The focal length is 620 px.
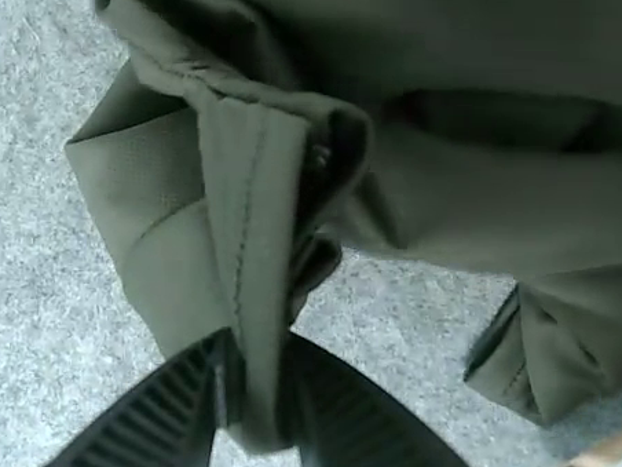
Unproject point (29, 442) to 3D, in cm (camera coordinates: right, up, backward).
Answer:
(-12.6, -9.4, -27.4)

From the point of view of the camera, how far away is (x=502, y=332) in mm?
223

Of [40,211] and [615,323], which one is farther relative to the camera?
[40,211]

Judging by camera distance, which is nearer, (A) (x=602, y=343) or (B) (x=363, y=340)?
(A) (x=602, y=343)

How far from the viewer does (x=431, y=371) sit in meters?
0.231

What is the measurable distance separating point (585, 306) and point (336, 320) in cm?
8.6

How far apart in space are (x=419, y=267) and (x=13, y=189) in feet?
0.542

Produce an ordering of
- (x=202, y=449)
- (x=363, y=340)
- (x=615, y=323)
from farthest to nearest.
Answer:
(x=363, y=340) → (x=615, y=323) → (x=202, y=449)

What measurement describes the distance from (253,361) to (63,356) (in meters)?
0.173

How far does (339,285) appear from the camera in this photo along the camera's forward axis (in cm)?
23.2

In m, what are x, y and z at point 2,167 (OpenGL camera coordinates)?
(-0.126, 0.027, -0.250)

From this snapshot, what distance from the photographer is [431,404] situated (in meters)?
0.233

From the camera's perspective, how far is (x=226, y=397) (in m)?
0.116

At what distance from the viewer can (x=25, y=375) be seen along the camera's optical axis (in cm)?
26.8

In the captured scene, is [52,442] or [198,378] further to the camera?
[52,442]

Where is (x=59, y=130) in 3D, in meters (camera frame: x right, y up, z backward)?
(-0.098, 0.040, -0.241)

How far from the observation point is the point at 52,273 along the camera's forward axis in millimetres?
255

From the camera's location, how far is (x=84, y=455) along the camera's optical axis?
0.299 ft

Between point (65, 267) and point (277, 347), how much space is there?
16.6 cm

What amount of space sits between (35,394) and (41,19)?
0.156 meters

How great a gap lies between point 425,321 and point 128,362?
12.3cm

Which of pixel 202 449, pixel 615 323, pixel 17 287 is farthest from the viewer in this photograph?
pixel 17 287

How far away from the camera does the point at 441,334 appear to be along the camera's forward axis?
0.229 metres
